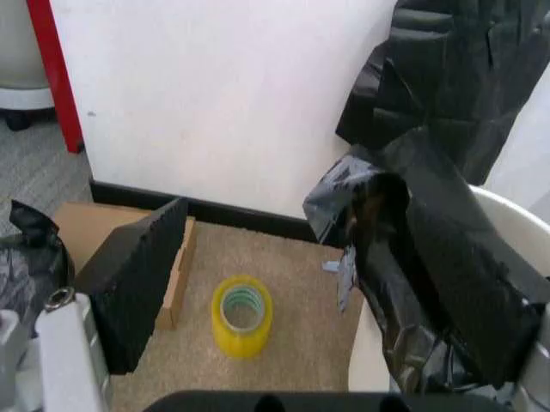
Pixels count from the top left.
Check whether the distance from the camera to point x=188, y=184 exceeds 15 inches. Return JSON. -> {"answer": true}
In terms of distance from the camera, by what margin does point x=29, y=104 exceed point x=331, y=41 (inches)? A rough figure will do. Return JSON. -> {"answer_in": 12}
Could you tell me how far apart point x=29, y=104 and point x=55, y=236 really are (inches)? A rough figure will do. Return JSON. -> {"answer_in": 23}
Which of the two, point x=30, y=225 or point x=250, y=246, is further from the camera? Return JSON. -> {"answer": "point x=250, y=246"}
From where the camera sits, does point x=58, y=196 lie nearer than point x=55, y=236? Return JSON. -> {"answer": false}
Tell me the distance between point x=250, y=246 and point x=58, y=196. Measure in inches. A rough figure will do. Return JSON. -> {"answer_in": 20}
what is distance between point x=30, y=225 and point x=331, y=41
Measure in inches. A rough figure will do. Return JSON. -> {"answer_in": 22}
